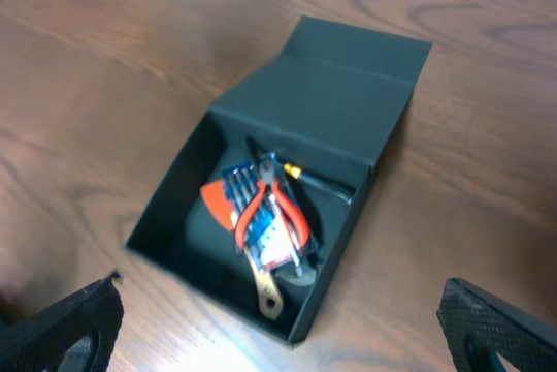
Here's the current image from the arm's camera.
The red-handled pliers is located 10.8 in from the end effector's fingertips.
